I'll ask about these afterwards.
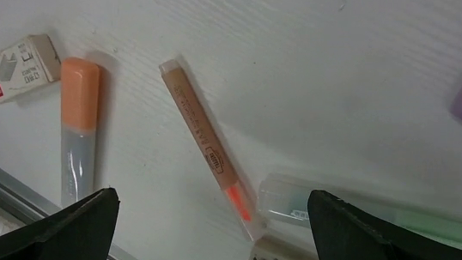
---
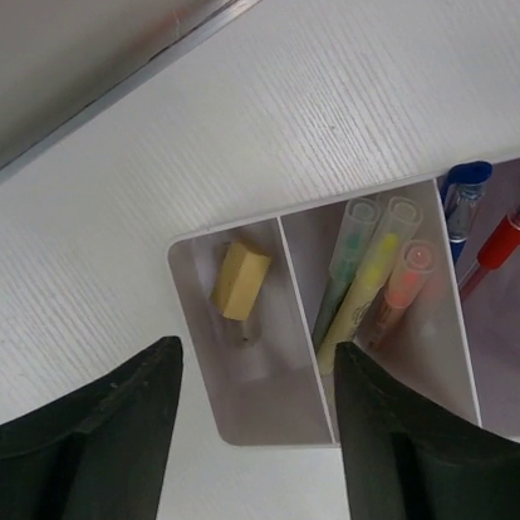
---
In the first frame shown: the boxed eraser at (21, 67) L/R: left
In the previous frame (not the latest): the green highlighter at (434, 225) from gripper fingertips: 117 mm
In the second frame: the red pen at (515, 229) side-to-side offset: 91 mm to the right
